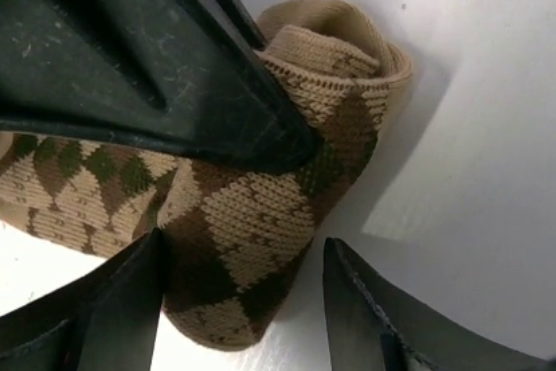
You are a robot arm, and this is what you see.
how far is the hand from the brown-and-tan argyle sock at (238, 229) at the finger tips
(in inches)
0.7 inches

